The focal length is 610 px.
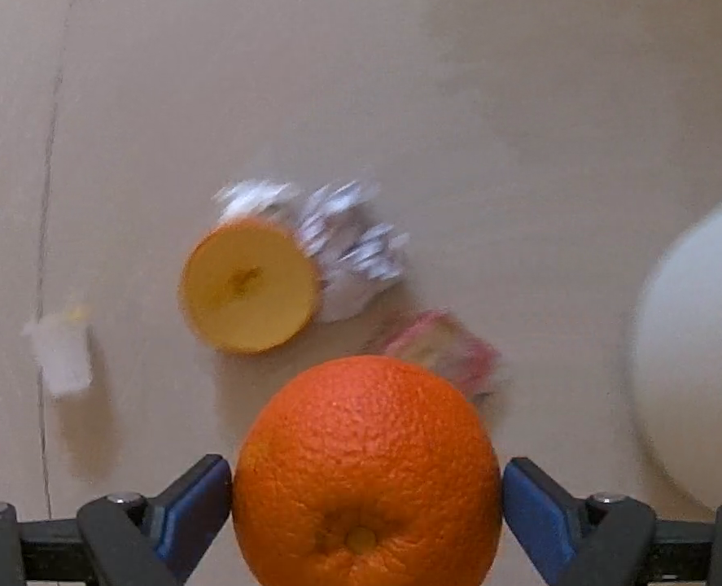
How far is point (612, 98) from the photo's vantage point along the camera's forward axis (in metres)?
0.379

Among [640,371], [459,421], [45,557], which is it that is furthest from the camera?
[640,371]

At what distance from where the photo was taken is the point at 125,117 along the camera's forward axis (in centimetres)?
37.2

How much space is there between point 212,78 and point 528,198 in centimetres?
22.1

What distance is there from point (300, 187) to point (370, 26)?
5.16 inches

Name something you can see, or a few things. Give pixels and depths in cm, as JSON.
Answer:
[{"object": "pink wrapper", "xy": [445, 347], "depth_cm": 32.0}, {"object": "small white scrap", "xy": [63, 350], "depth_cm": 33.2}]

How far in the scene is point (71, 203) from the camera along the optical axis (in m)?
0.359

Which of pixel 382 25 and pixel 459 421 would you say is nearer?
pixel 459 421

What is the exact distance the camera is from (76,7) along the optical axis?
39.4 cm

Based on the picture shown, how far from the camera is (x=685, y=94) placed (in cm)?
38.6

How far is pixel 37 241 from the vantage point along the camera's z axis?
0.354 m

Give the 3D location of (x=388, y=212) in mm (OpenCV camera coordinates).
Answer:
(16, -48, 353)

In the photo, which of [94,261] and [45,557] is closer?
[45,557]

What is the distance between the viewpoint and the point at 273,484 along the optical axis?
0.405ft

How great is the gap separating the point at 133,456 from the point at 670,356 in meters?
0.309

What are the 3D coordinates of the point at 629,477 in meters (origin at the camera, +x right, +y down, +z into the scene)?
(0.160, 0.108, 0.319)

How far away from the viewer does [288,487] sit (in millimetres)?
122

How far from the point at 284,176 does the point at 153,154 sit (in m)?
0.090
